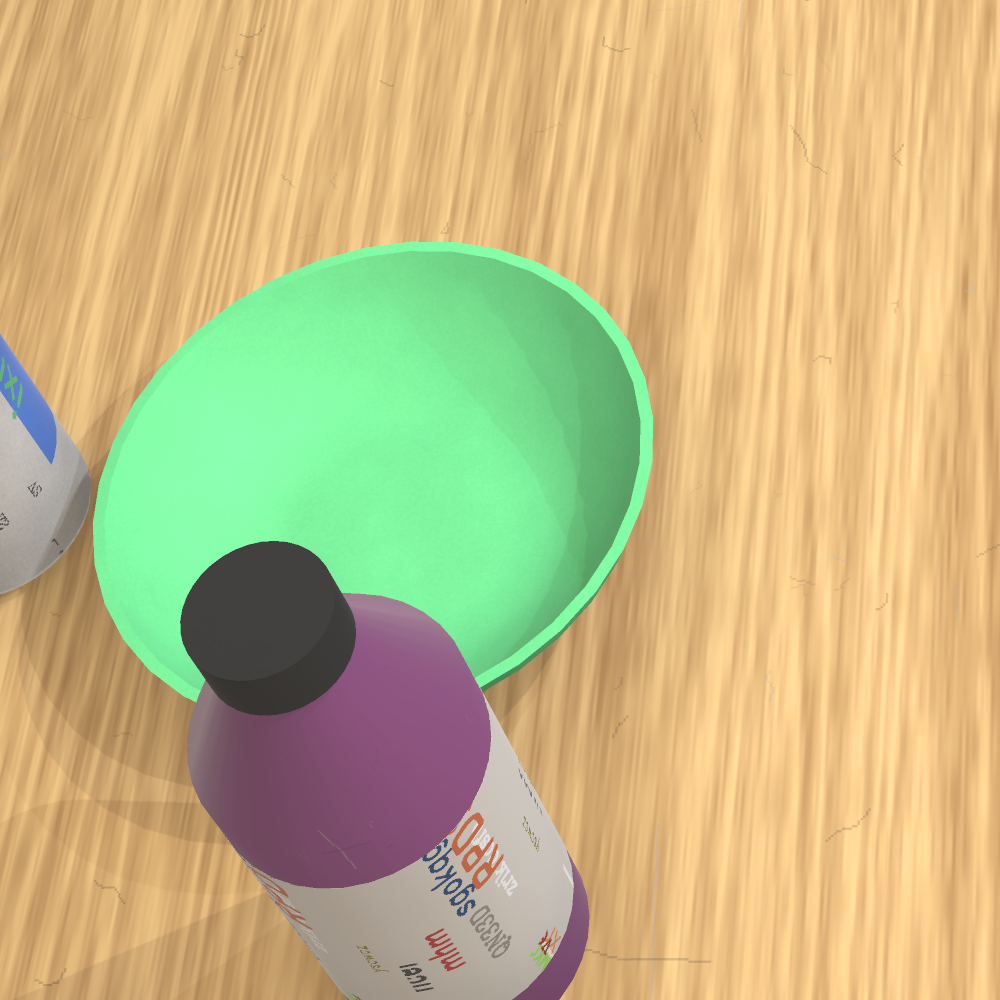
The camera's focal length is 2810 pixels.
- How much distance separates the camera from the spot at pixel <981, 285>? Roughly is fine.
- 69cm
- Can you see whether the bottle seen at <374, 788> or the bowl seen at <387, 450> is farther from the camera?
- The bowl
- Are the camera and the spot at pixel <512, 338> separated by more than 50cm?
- Yes
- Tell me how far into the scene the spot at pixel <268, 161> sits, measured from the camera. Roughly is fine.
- 78cm
